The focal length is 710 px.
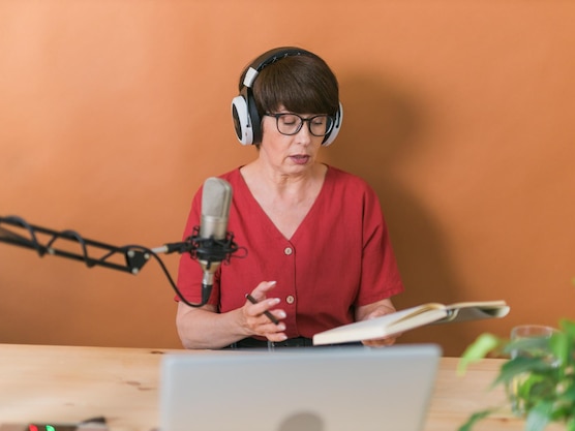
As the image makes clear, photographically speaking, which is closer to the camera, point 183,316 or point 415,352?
point 415,352

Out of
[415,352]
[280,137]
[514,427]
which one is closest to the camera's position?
[415,352]

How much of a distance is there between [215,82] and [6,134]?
62 centimetres

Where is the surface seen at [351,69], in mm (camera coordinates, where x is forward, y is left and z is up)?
(2085, -187, 428)

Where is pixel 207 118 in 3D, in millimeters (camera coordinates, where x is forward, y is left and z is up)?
(2099, 237, 287)

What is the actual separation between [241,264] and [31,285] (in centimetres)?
74

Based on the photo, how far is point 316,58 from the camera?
180 centimetres

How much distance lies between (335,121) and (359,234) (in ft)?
1.07

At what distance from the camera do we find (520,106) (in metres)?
2.12

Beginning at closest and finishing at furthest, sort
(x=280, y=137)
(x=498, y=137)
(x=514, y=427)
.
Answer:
(x=514, y=427)
(x=280, y=137)
(x=498, y=137)

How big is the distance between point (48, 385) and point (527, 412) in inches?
36.9

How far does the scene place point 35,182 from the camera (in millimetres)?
2105

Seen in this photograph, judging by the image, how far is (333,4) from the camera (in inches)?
80.2

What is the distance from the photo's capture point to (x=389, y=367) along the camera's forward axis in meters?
0.98

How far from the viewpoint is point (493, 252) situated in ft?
7.30

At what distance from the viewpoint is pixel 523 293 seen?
225cm

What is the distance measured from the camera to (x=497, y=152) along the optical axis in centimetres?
215

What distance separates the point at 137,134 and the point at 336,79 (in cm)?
61

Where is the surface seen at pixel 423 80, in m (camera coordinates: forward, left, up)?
(2.10, -0.40, 0.40)

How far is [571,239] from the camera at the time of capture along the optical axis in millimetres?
2213

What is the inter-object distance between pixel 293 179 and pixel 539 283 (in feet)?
2.94

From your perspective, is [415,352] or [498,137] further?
[498,137]
